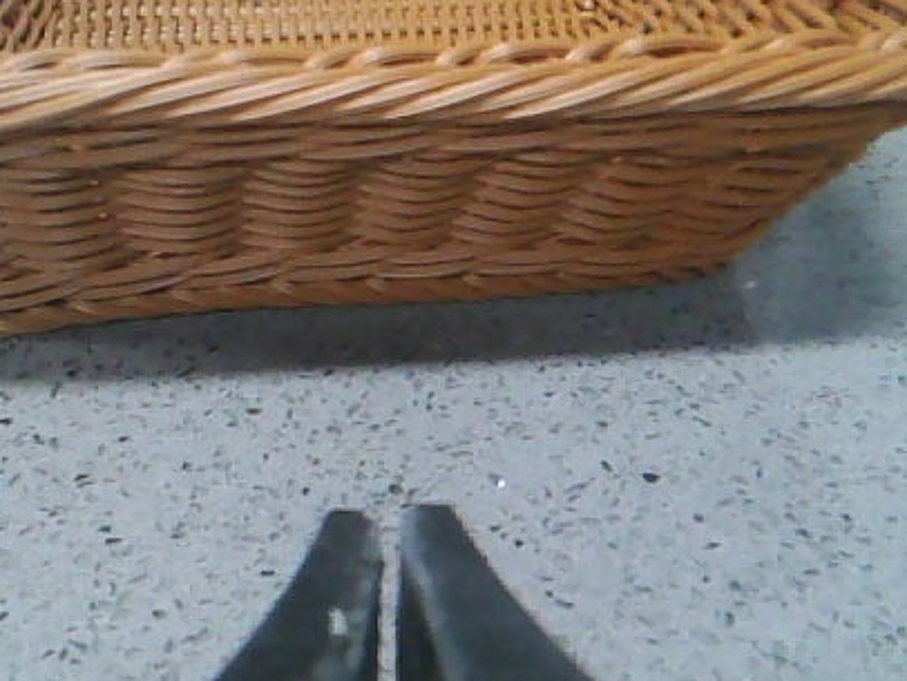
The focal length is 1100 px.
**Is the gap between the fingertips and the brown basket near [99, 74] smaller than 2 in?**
nope

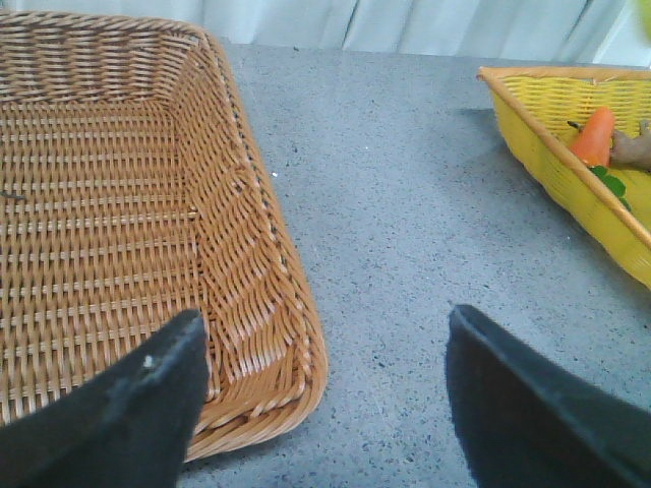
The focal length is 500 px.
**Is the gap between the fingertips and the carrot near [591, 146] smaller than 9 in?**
nope

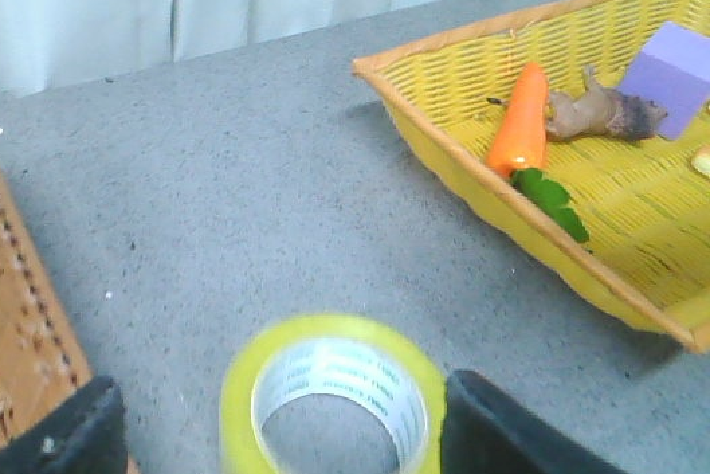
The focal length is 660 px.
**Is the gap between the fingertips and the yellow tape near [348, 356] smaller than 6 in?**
nope

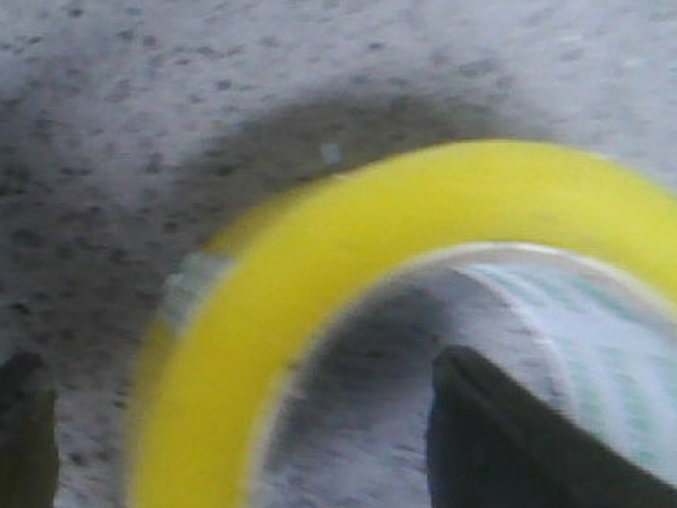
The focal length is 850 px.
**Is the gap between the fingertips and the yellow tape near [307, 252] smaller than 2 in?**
yep

